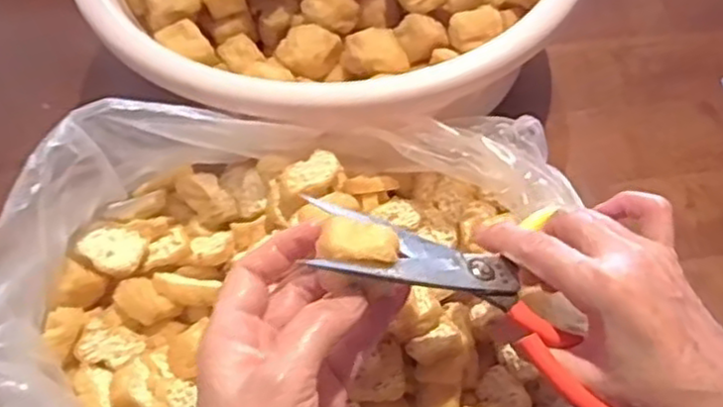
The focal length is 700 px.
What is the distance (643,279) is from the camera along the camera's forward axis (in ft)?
0.978

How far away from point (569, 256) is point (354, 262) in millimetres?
99

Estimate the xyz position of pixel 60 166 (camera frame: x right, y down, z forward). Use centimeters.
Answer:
(-13.8, -1.5, 37.0)

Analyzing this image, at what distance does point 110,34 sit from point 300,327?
0.255 meters

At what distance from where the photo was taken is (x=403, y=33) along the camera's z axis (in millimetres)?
500

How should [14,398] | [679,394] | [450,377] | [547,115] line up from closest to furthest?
1. [679,394]
2. [14,398]
3. [450,377]
4. [547,115]

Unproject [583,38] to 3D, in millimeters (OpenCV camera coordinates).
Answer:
(196, -145, 610)

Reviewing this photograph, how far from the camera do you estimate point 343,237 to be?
0.311 m

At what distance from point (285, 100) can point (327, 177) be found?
0.161 feet

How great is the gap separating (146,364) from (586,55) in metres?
0.428

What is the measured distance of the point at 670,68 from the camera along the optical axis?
1.902 feet

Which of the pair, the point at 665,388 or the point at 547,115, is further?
the point at 547,115

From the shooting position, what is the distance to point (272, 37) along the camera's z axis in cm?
53.5

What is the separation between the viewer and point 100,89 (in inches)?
24.24

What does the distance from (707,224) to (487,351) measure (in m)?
0.209

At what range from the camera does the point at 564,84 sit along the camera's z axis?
0.580m

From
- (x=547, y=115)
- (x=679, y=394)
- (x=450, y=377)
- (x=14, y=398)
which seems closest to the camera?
(x=679, y=394)

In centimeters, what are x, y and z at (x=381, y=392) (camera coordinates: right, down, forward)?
(1.1, 10.2, 37.4)

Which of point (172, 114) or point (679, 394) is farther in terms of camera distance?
point (172, 114)

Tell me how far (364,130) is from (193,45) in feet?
0.468

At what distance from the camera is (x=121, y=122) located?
1.283ft

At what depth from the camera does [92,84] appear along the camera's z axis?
0.615m
